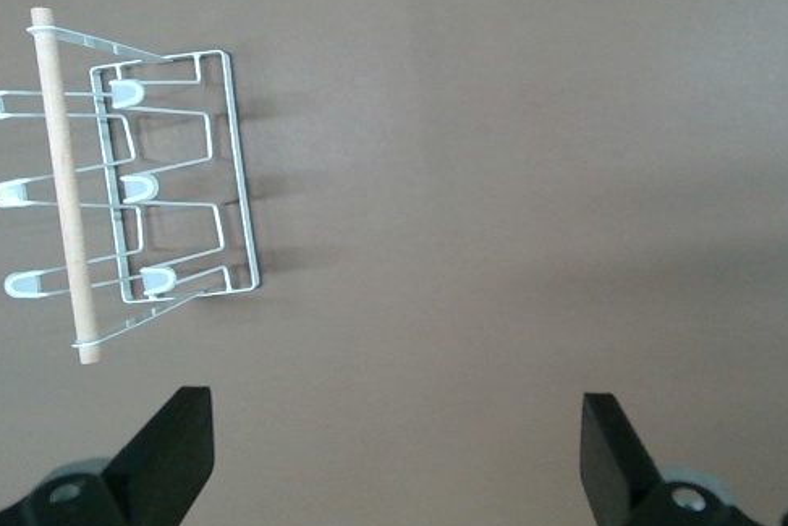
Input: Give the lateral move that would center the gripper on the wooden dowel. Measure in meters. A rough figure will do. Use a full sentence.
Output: I need to move sideways to line up with the wooden dowel, and the move is 0.25m left.
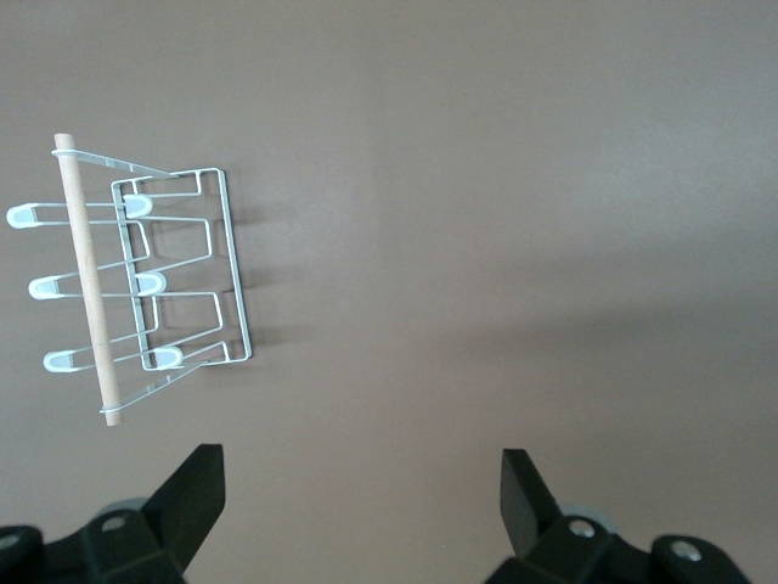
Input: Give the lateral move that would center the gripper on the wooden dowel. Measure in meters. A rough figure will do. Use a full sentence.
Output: I need to move sideways to line up with the wooden dowel, and the move is 0.26m left.
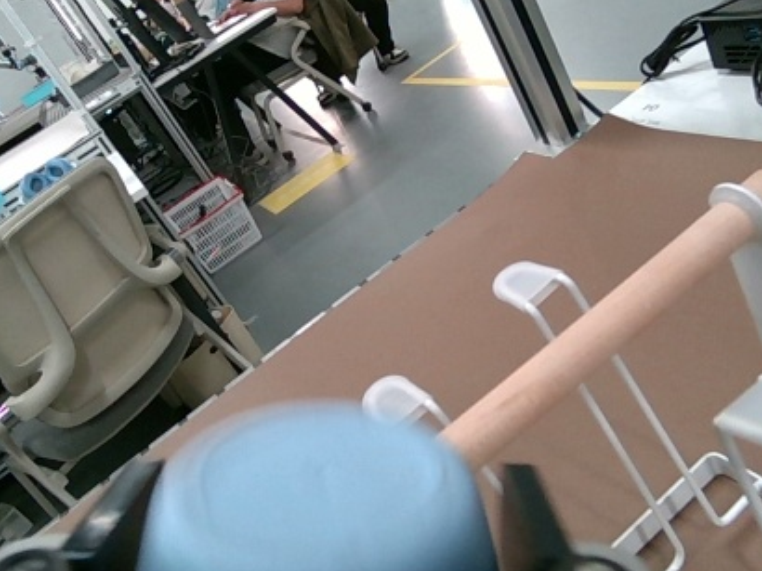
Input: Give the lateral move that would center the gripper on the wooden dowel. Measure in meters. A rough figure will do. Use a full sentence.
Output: I need to move sideways to line up with the wooden dowel, and the move is 0.06m right.
